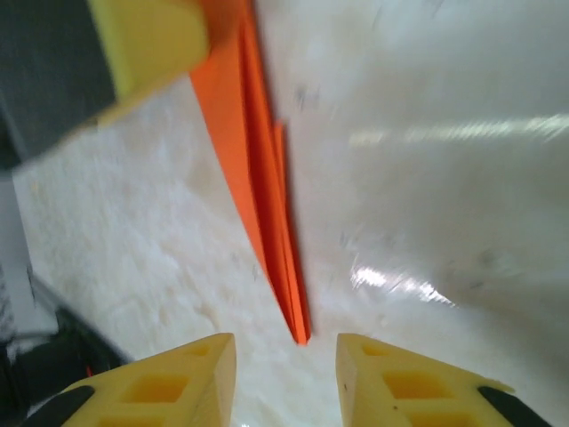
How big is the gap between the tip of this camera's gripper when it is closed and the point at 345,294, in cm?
4.4

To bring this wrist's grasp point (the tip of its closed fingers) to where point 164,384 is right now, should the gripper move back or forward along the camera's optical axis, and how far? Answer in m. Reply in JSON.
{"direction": "back", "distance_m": 0.023}

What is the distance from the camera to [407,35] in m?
0.098

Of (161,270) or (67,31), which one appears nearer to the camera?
(67,31)

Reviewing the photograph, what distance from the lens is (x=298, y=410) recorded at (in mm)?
162

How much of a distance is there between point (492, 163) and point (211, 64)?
0.113 metres

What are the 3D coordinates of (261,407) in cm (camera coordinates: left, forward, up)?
(1.2, 18.3, -10.0)

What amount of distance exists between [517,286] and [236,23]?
12.8 cm

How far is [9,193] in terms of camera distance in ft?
1.880

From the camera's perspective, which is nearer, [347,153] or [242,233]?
[347,153]

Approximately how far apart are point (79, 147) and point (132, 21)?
0.240 metres

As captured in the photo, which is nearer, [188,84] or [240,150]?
[240,150]

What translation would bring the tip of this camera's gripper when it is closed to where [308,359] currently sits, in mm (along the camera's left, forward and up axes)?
(-10, 58, -26)

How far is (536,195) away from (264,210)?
0.093 metres

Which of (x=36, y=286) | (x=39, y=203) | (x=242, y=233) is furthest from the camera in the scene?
(x=36, y=286)

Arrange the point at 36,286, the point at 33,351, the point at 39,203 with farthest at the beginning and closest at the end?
the point at 36,286 → the point at 39,203 → the point at 33,351

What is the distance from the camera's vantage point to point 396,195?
110 millimetres

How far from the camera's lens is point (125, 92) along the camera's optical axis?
0.313ft

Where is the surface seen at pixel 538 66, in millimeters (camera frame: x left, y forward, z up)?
(-58, 80, 35)

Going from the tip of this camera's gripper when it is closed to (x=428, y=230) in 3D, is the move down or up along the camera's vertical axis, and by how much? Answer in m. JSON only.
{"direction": "up", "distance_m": 0.031}

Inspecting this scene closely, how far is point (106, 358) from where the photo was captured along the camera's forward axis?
33.8 cm

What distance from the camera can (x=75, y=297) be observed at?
40.8 cm

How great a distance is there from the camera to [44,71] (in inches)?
3.47

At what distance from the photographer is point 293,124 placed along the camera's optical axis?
0.132m

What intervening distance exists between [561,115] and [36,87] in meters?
0.127

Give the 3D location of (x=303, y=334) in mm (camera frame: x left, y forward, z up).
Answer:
(-8, 145, -48)

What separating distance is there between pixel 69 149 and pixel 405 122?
0.319m
